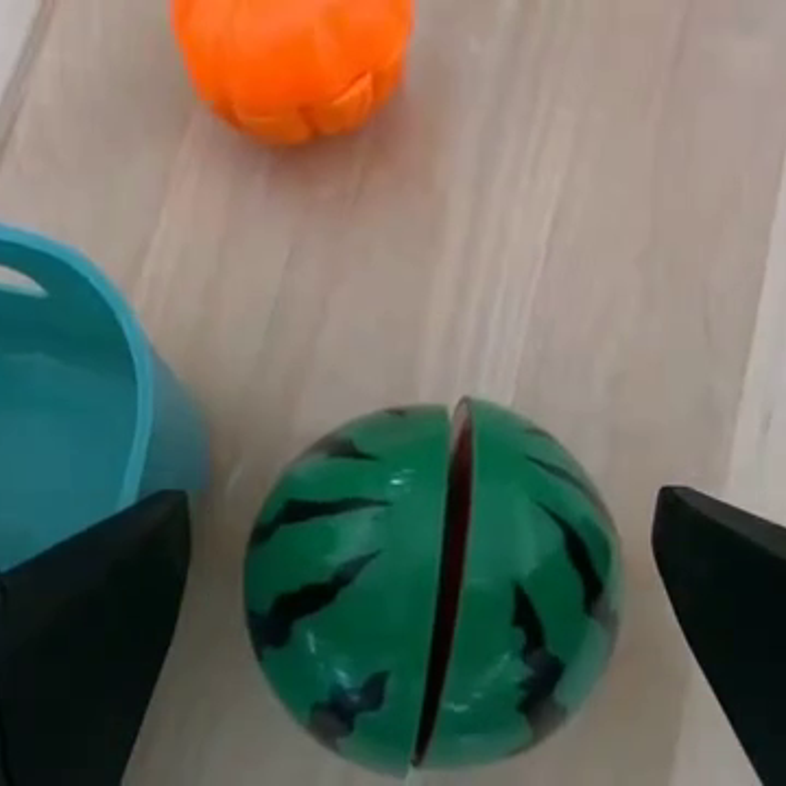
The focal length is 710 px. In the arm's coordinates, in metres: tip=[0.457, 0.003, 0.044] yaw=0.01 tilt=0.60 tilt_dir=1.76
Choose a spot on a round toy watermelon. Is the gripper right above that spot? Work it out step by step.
Round toy watermelon: pixel (433, 566)
Where the gripper would land: (421, 516)
Gap right in the image ≈ 0.002 m
Gap up in the image ≈ -0.007 m
Image right, in the arm's axes = (cos(yaw), sin(yaw)) = (cos(0.01), sin(0.01)) = (1.000, 0.010)
Image up, in the arm's axes = (-sin(yaw), cos(yaw)) = (-0.010, 1.000)
Move = gap right · image right + gap up · image up = 0.002 · (1.000, 0.010) + (-0.007) · (-0.010, 1.000) = (0.002, -0.007) m
Goal = tip + move = (0.457, 0.003) + (0.002, -0.007) = (0.459, -0.004) m
Length of the move = √(0.002² + (-0.007)²) = 0.007 m
Lined up (within 0.02 m)? 0.007 < 0.02, so yes
